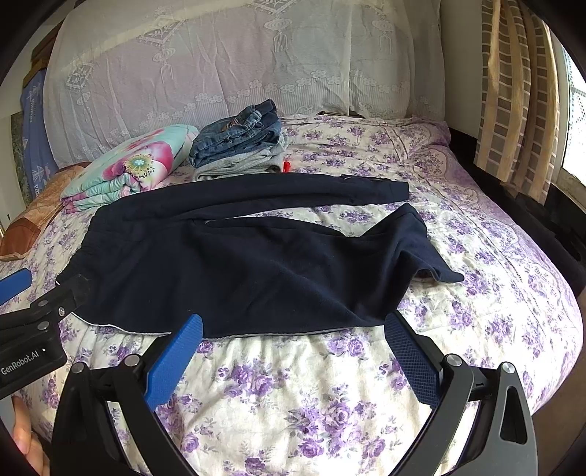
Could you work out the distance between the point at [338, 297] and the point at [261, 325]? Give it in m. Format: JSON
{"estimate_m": 0.093}
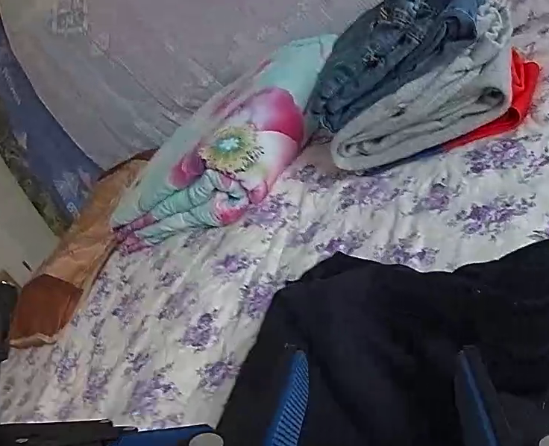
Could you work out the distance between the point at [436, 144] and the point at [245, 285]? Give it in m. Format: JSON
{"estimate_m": 0.257}
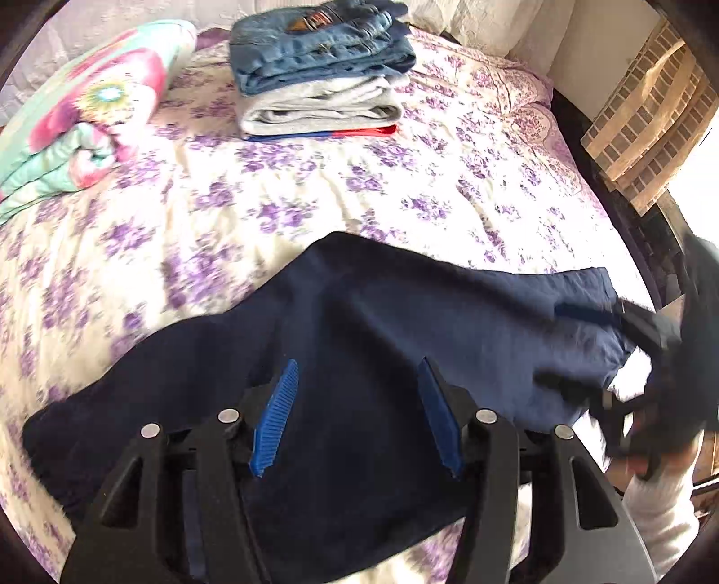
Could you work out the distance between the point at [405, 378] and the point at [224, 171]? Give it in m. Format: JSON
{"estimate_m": 0.273}
